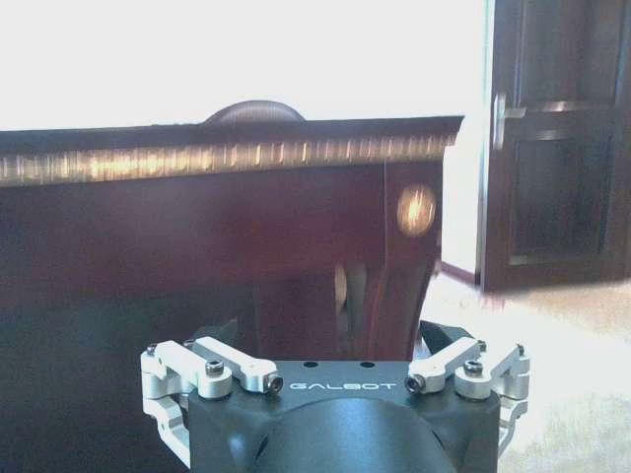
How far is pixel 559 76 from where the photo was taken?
5.716 feet

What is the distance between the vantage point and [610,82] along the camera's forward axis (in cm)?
173.9

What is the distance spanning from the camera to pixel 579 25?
5.551 ft

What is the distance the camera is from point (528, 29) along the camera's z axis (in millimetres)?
1690

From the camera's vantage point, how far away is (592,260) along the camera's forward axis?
6.426 feet

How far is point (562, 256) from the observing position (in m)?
1.96

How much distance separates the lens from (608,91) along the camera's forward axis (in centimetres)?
173.9
